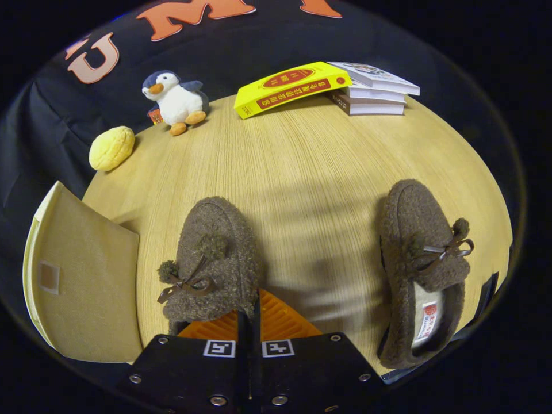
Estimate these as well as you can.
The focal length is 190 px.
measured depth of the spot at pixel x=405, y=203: 14.9 cm
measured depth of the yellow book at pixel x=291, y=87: 31.2 cm
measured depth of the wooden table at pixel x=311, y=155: 27.9 cm
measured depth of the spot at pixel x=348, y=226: 20.8 cm
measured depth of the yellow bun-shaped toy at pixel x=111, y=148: 35.3 cm
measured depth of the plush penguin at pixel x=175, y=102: 34.8 cm
